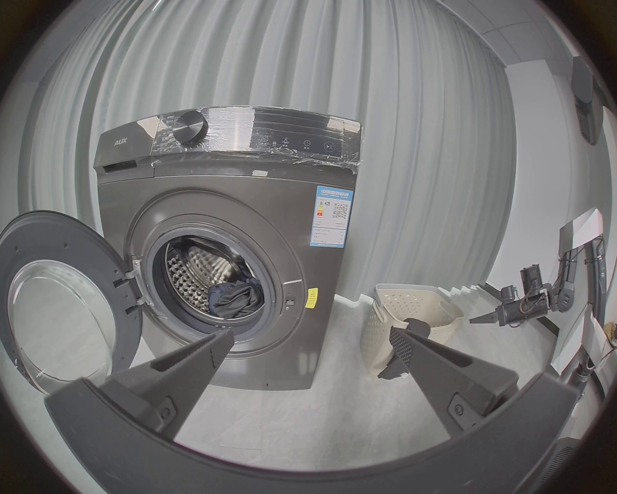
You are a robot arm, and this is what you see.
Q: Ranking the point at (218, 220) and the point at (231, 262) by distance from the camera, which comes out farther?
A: point at (231, 262)
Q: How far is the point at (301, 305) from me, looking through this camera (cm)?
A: 36.8
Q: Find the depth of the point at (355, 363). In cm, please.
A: 66.1
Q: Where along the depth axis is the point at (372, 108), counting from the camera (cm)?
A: 72.6
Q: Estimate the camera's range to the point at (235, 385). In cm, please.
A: 46.7
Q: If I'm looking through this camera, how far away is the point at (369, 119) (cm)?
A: 75.5
